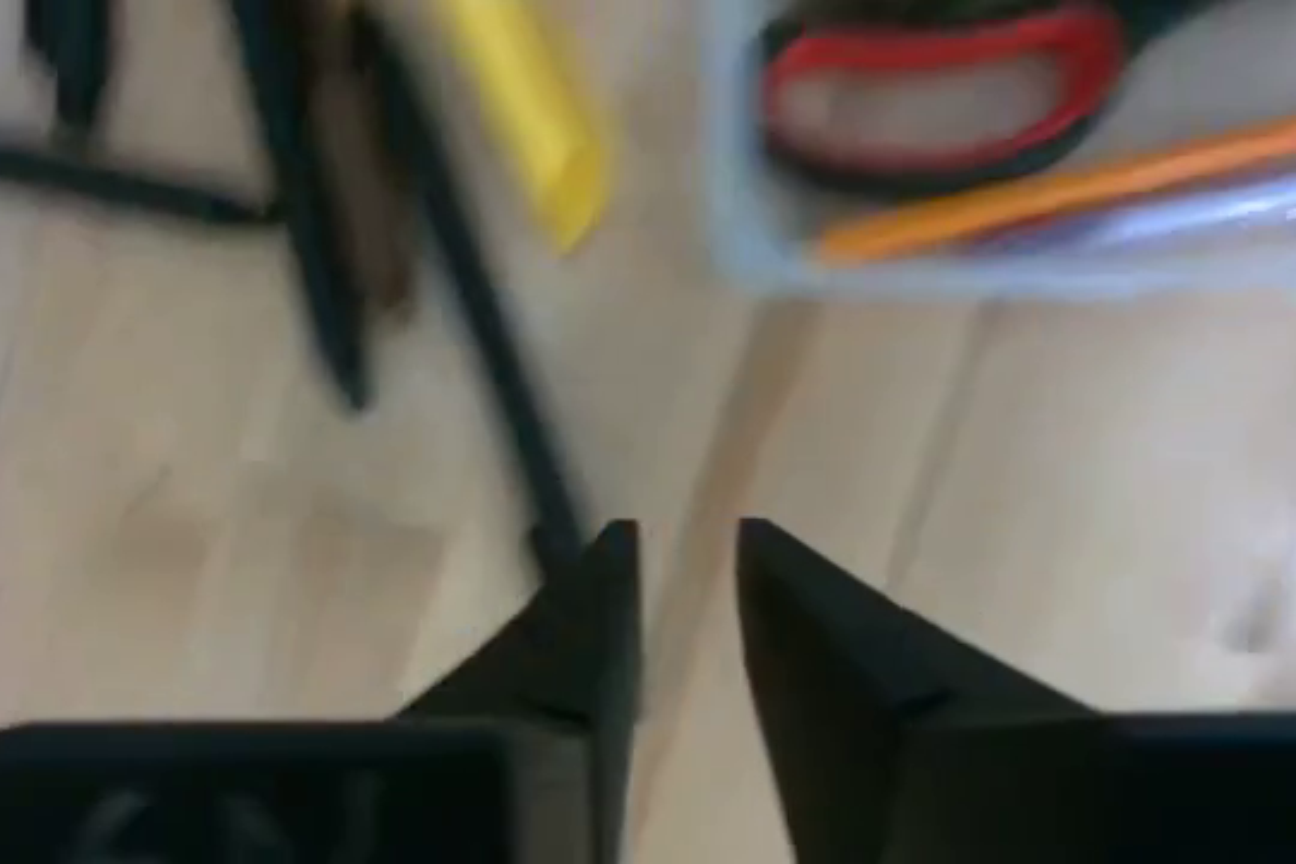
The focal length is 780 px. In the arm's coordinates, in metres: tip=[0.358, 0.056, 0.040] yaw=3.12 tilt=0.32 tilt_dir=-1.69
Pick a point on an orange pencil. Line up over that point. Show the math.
Orange pencil: at (1114, 178)
Spot straight below the gripper: (673, 511)
Offset right in the picture: about 0.086 m
Offset up in the picture: about 0.067 m
Picture right, in the arm's axes = (cos(yaw), sin(yaw)) = (cos(3.12), sin(3.12)) = (-1.000, 0.022)
Picture up, in the arm's axes = (-sin(yaw), cos(yaw)) = (-0.022, -1.000)
Move = offset right * picture right + offset up * picture up = 0.086 * (-1.000, 0.022) + 0.067 * (-0.022, -1.000) = (-0.087, -0.065) m
Goal = tip + move = (0.358, 0.056) + (-0.087, -0.065) = (0.271, -0.009) m
Distance to move = sqrt((-0.087)^2 + (-0.065)^2) = 0.109 m
Already lined up (within 0.02 m)? 0.109 >= 0.02, so no
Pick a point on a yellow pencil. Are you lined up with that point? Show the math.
Yellow pencil: at (526, 109)
Spot straight below the gripper: (673, 511)
Offset right in the picture: about -0.029 m
Offset up in the picture: about 0.076 m
Picture right, in the arm's axes = (cos(yaw), sin(yaw)) = (cos(3.12), sin(3.12)) = (-1.000, 0.022)
Picture up, in the arm's axes = (-sin(yaw), cos(yaw)) = (-0.022, -1.000)
Move = offset right * picture right + offset up * picture up = -0.029 * (-1.000, 0.022) + 0.076 * (-0.022, -1.000) = (0.027, -0.077) m
Goal = tip + move = (0.358, 0.056) + (0.027, -0.077) = (0.385, -0.021) m
Distance to move = sqrt(0.027^2 + (-0.077)^2) = 0.082 m
Lined up (within 0.02 m)? 0.082 >= 0.02, so no
